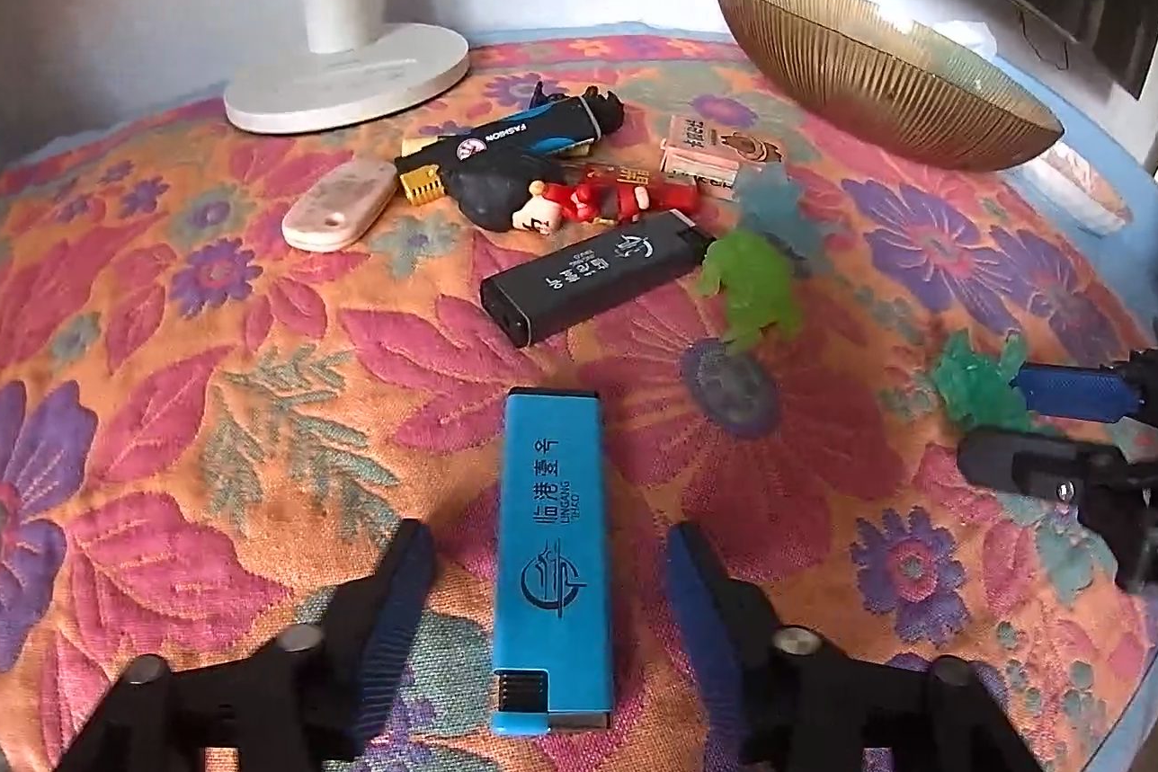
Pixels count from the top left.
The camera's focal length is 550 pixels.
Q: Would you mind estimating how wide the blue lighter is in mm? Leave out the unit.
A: 23
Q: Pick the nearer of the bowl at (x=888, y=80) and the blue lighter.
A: blue lighter
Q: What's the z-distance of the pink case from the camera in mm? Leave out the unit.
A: 192
